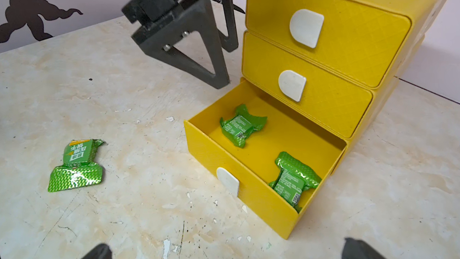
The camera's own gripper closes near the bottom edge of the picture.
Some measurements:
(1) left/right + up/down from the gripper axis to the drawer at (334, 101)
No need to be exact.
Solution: Right: 13 centimetres; down: 3 centimetres.
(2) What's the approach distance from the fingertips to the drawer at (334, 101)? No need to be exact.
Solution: 21 centimetres.
